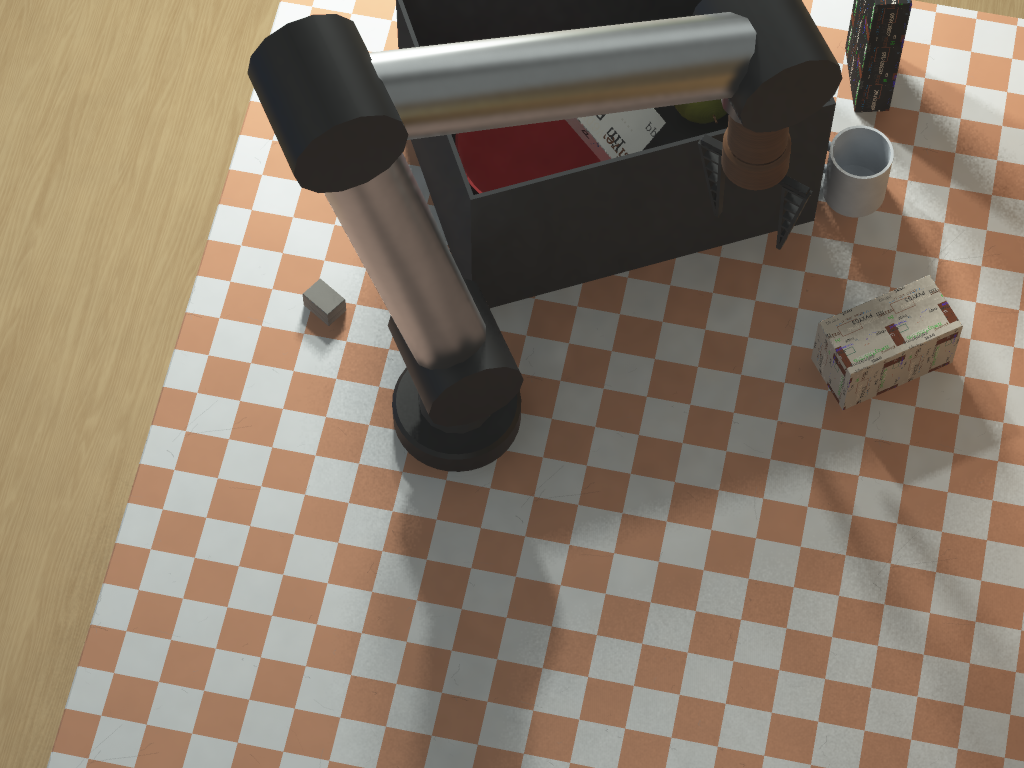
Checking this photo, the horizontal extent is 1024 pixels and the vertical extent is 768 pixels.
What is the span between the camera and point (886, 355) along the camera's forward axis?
2811mm

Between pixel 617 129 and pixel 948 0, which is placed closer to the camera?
pixel 617 129

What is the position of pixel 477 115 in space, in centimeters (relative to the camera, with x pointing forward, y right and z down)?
(233.1, -2.9, -22.3)

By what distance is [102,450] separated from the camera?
3.639 metres

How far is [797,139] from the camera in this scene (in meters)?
2.821

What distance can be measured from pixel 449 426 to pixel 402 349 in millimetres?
89

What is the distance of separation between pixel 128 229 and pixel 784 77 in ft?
5.095

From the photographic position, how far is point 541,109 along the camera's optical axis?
92.99 inches

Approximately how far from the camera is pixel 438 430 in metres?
2.815

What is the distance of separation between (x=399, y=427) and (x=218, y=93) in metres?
1.213

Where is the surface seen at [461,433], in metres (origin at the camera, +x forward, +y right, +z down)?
(2.814, -0.051, 0.050)

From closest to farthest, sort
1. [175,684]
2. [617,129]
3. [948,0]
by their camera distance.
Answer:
1. [175,684]
2. [617,129]
3. [948,0]

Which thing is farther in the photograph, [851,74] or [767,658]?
[851,74]

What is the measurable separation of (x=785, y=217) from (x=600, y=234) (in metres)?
0.233

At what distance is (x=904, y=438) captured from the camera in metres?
2.852

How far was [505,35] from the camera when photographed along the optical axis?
2963 mm

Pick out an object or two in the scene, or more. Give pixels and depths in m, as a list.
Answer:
- box [886,342]: 2.818 m
- mug [857,171]: 3.002 m

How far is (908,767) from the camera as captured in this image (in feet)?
8.801
